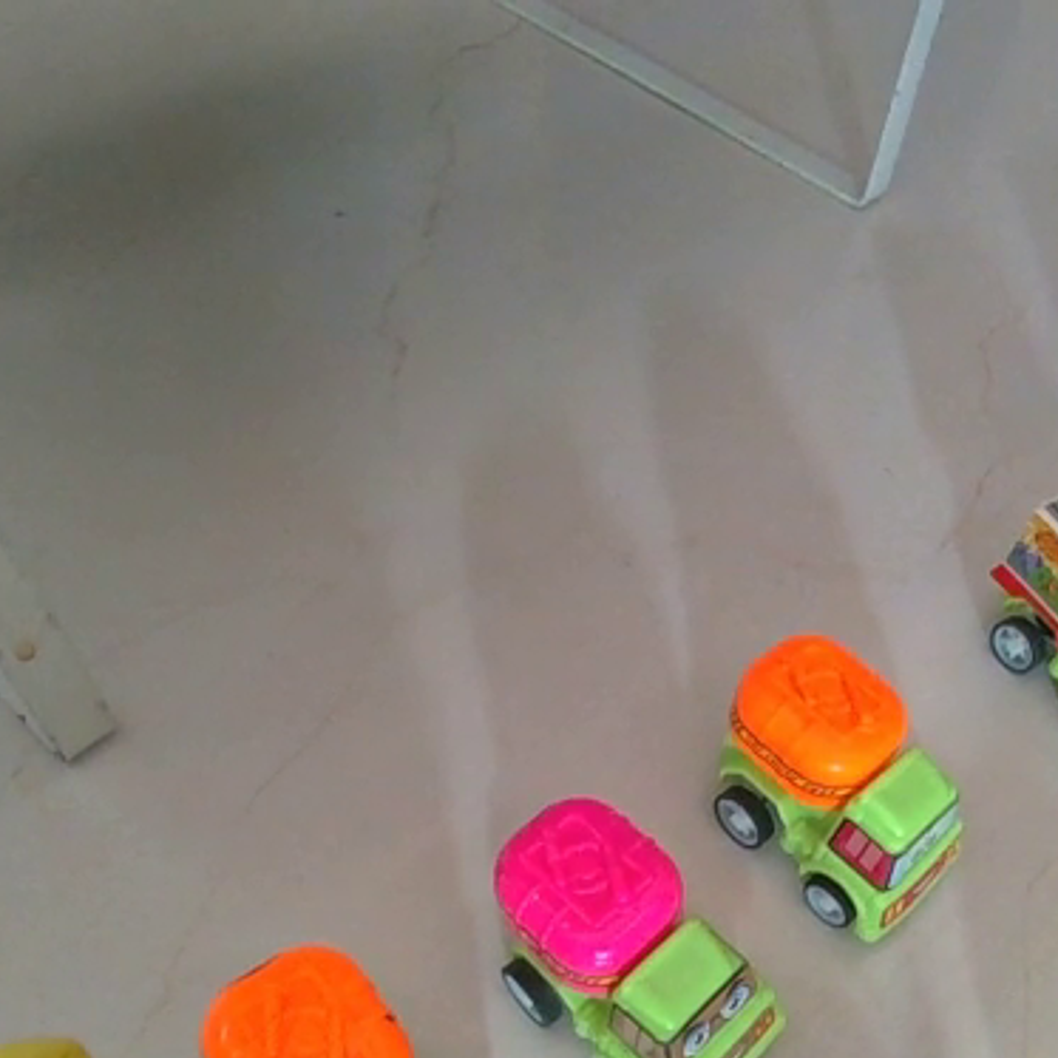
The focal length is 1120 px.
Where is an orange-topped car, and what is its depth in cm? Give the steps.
Position in the image: (821, 772)
Edge pixels: (734, 693), (938, 878)
Size in pixels = √((938 − 734)² + (878 − 693)²) = 275 px
True size ≈ 5.2 cm
Depth = focal length × true size ÷ size in pixels = 1120 × 5.2 ÷ 275 = 21.2 cm
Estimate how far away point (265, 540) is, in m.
0.253
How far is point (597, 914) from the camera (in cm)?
17.4
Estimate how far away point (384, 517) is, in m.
0.260
